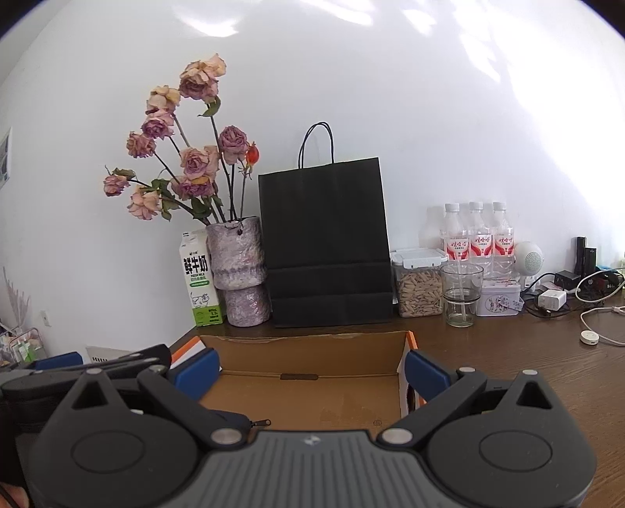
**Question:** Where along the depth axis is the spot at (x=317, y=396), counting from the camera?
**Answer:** Around 37.7 cm

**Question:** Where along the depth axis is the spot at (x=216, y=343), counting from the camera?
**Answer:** Around 44.0 cm

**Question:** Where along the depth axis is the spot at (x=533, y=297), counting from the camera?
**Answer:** Around 52.9 cm

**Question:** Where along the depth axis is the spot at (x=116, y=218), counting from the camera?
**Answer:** Around 77.6 cm

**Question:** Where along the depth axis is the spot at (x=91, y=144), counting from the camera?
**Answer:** Around 72.1 cm

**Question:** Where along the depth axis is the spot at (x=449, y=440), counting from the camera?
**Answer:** Around 5.1 cm

